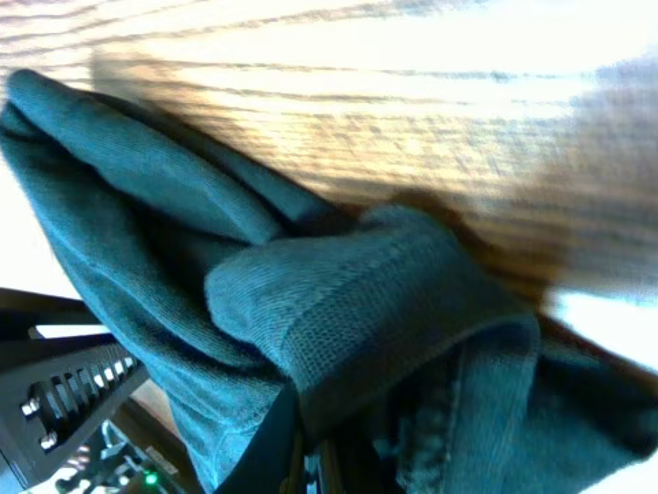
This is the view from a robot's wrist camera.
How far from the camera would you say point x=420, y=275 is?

Roughly 8.2cm.

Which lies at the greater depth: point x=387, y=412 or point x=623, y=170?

Point x=387, y=412.

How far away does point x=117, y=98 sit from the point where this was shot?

Roughly 13.7cm.

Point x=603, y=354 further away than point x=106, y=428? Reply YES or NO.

NO.

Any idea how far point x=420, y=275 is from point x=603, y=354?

Roughly 3.8cm.

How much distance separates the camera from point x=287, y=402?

Roughly 8.1cm.

